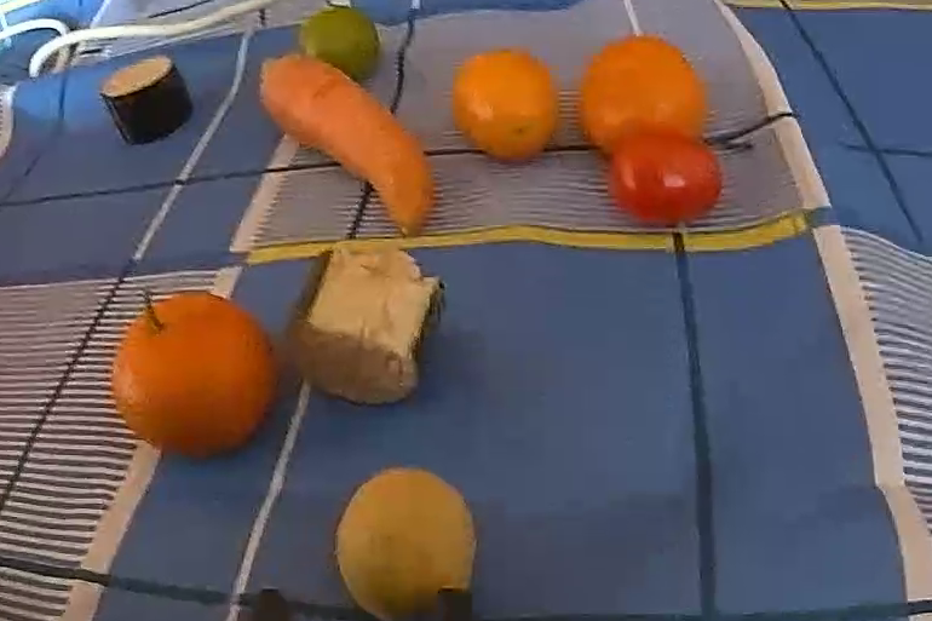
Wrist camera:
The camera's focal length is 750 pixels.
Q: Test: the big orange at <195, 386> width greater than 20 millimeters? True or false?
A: True
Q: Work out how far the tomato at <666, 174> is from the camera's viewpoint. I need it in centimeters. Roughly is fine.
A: 18 centimeters
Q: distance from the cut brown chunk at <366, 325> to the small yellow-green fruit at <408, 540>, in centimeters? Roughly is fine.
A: 5 centimeters
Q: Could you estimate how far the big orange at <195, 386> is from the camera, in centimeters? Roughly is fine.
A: 16 centimeters
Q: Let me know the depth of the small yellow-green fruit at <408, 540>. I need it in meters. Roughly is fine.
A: 0.13 meters
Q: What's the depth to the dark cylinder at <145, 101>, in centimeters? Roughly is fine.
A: 28 centimeters
